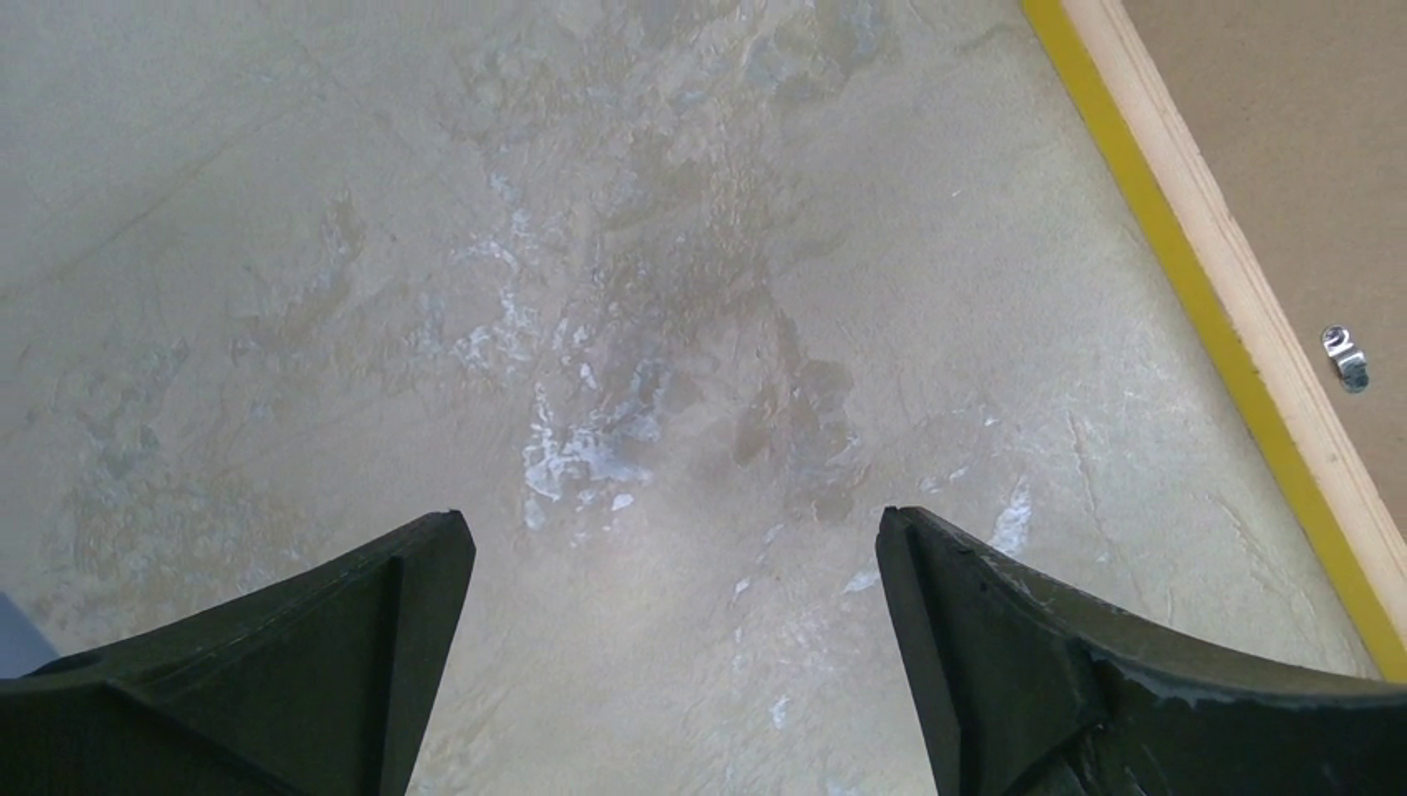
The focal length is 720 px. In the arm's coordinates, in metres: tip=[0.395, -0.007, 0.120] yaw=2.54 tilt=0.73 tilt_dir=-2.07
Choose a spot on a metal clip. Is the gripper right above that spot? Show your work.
Metal clip: at (1351, 364)
Going straight down, the gripper lands at: (715, 445)
Offset right in the picture ≈ 0.204 m
Offset up in the picture ≈ 0.032 m
Picture right, in the arm's axes = (cos(yaw), sin(yaw)) = (cos(2.54), sin(2.54)) = (-0.824, 0.566)
Picture up, in the arm's axes = (-sin(yaw), cos(yaw)) = (-0.566, -0.824)
Move = offset right × picture right + offset up × picture up = 0.204 × (-0.824, 0.566) + 0.032 × (-0.566, -0.824) = (-0.186, 0.089) m
New position = tip + move = (0.395, -0.007) + (-0.186, 0.089) = (0.209, 0.082) m
Distance to move = √((-0.186)² + 0.089²) = 0.206 m
Lined up (within 0.02 m)? 0.206 ≥ 0.02, so no
